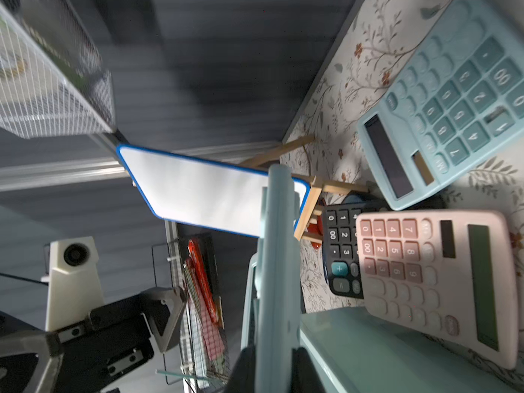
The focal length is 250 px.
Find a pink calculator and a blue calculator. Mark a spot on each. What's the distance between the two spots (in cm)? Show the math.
Pink calculator: pixel (436, 257), depth ~ 24.3 cm
Blue calculator: pixel (474, 90), depth ~ 19.6 cm
Difference in the image plane ~ 12.8 cm
Depth difference = 24.3 - 19.6 = 4.7 cm
Straight-line distance = sqrt(difference in the image plane**2 + depth difference**2) = sqrt(12.8**2 + 4.7**2) = 13.6 cm
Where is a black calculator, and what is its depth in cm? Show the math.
Pixel: (341, 263)
Opposite edges: (331, 291), (358, 202)
Size in the image = sqrt((358 - 331)**2 + (291 - 202)**2) = 93 px
Real size ~ 12.2 cm
Depth = focal length * real size / size in the image = 250 * 12.2 / 93 = 32.8 cm
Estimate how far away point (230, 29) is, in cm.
37.9
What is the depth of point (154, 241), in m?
0.750
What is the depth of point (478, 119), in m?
0.197
